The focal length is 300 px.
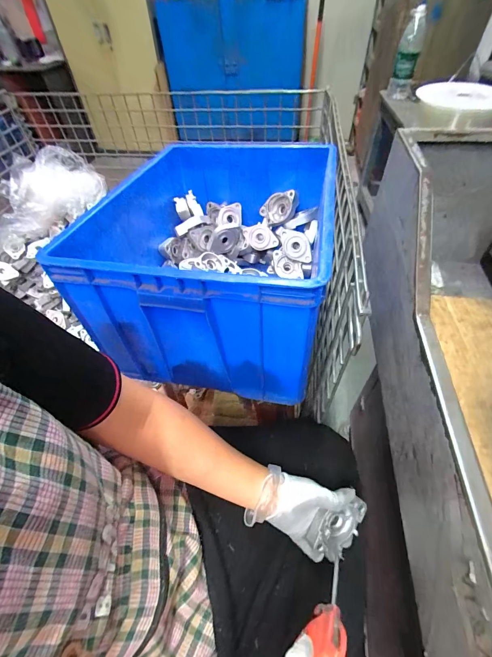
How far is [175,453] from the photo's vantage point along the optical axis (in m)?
0.382

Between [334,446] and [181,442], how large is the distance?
0.883 ft

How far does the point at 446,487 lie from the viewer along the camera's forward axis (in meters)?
0.269

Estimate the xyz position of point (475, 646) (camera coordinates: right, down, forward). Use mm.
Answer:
(164, 227, 214)

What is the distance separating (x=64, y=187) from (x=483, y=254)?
4.742ft

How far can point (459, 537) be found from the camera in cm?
24.5

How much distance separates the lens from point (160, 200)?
28.82 inches

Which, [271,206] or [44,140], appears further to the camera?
[44,140]

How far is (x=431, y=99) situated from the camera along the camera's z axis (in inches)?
44.10

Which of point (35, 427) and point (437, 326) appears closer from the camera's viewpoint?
point (35, 427)

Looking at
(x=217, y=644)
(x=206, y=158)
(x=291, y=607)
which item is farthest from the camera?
(x=206, y=158)

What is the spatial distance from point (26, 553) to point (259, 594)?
357 mm

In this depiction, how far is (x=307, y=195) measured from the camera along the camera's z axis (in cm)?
80.3

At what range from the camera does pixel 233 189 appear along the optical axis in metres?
0.804

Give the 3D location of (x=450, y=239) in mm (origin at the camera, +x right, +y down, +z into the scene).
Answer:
(420, -182, 616)

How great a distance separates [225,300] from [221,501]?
0.956ft

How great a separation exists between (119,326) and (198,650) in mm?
438

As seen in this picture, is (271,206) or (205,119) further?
(205,119)

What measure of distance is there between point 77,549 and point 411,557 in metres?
0.341

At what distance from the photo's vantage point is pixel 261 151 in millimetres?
720

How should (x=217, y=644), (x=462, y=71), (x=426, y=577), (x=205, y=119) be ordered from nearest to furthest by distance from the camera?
1. (x=426, y=577)
2. (x=217, y=644)
3. (x=205, y=119)
4. (x=462, y=71)

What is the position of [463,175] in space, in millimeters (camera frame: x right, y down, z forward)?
(378, -265, 521)

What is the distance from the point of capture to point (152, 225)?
75.1 centimetres
